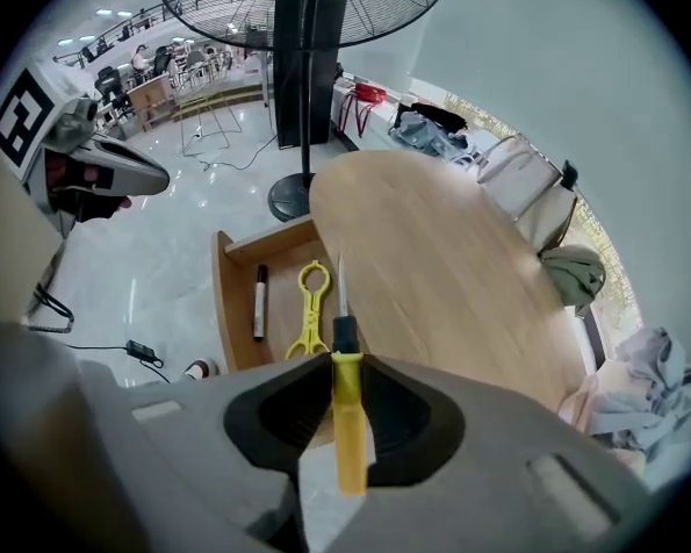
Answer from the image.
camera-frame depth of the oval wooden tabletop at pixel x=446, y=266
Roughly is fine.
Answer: 0.25 m
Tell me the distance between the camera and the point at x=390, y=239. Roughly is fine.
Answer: 0.26 m
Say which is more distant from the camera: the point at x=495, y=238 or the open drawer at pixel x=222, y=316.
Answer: The point at x=495, y=238
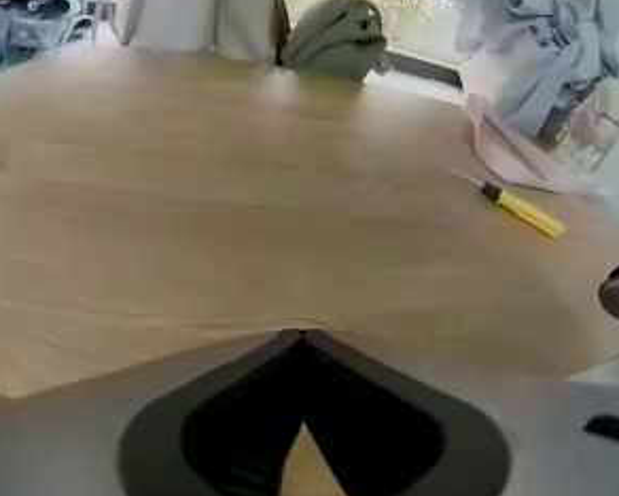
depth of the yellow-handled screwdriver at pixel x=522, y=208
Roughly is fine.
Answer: 0.34 m
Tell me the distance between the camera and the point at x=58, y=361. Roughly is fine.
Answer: 0.15 m
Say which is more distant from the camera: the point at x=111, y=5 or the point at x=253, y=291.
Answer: The point at x=111, y=5
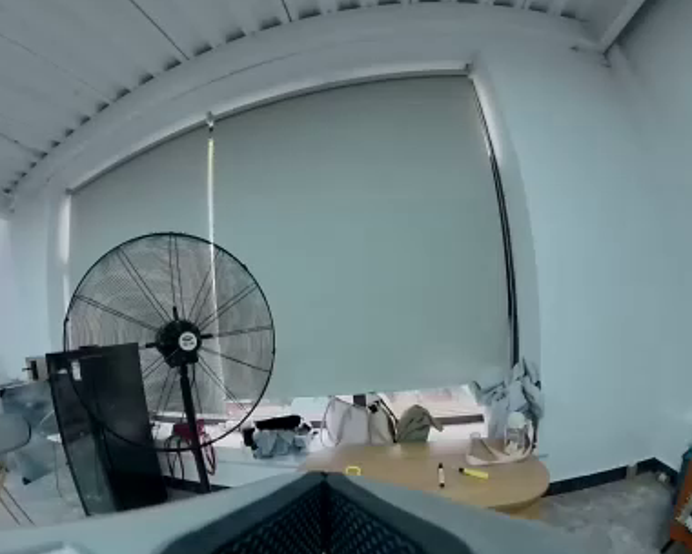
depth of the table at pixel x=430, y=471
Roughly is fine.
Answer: 0.86 m
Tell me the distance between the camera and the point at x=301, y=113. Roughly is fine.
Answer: 1.71 m
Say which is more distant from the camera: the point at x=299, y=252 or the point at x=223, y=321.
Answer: The point at x=299, y=252
